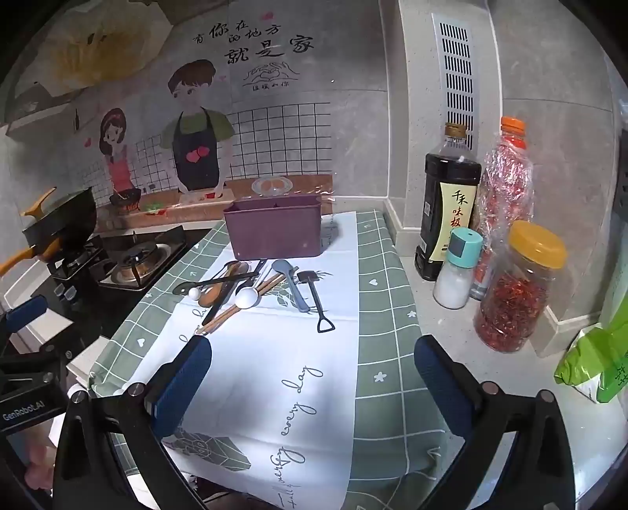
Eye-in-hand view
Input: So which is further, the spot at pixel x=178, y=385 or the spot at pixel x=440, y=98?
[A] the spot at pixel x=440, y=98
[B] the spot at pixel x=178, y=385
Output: [A]
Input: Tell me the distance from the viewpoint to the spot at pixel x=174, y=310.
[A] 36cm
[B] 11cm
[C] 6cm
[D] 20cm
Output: [A]
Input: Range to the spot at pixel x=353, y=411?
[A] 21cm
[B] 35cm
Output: [A]
